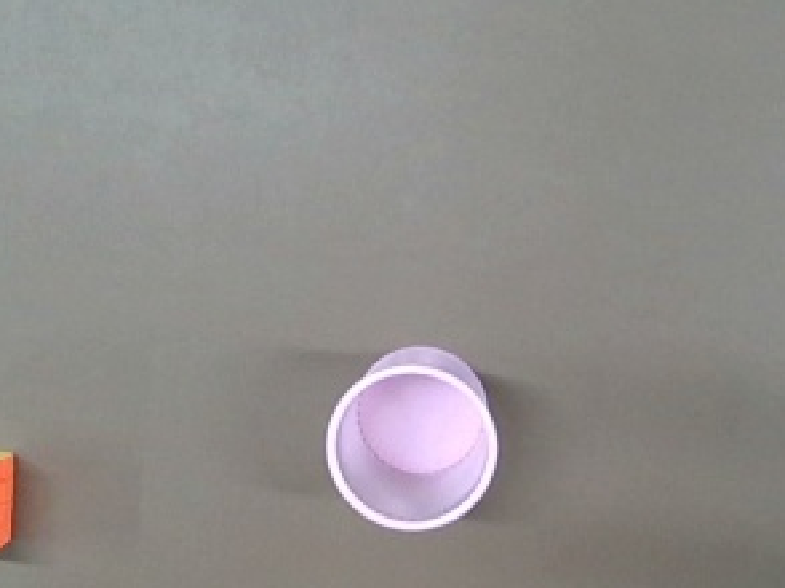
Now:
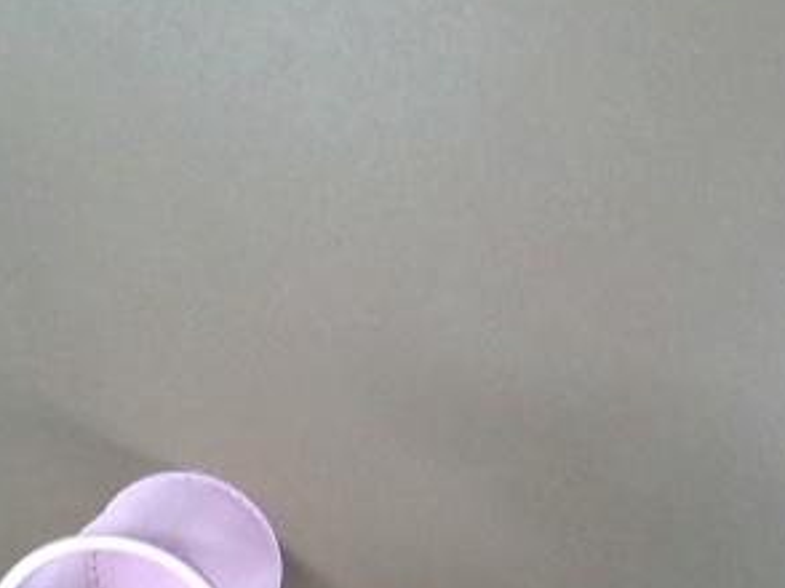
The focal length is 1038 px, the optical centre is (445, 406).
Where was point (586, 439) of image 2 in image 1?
[636, 212]
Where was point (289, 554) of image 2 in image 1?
[482, 374]
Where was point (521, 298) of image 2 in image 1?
[555, 141]
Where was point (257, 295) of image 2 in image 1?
[392, 216]
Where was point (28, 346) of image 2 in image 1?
[265, 315]
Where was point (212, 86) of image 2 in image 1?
[310, 101]
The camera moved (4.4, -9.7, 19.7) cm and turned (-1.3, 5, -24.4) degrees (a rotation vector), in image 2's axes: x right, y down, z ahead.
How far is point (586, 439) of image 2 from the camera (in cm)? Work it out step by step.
In image 1: (636, 212)
Lens distortion: small
Corrected for the turn = (636, 212) rotated by (1.3, -5, 24.4) degrees = (614, 268)
Shift in y = 268 − 439 = -171 px
Pixels from centre = 268 − 406 = -138 px
Depth = (focal length × move down − pixels from centre × move ahead) ÷ shift = (1038 × (-9.7) − (-138) × 19.7) ÷ (-171) = (-10068.6 − (-2718.6)) ÷ (-171) = -7350 ÷ (-171) = 43.0 cm
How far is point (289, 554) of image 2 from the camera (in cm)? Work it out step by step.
In image 1: (482, 374)
Lens distortion: small
Corrected for the turn = (482, 374) rotated by (1.3, -5, 24.4) degrees = (409, 350)
Shift in y = 350 − 554 = -204 px
Pixels from centre = 350 − 406 = -56 px
Depth = (focal length × move down − pixels from centre × move ahead) ÷ shift = (1038 × (-9.7) − (-56) × 19.7) ÷ (-204) = (-10068.6 − (-1103.2)) ÷ (-204) = -8965.4 ÷ (-204) = 43.9 cm
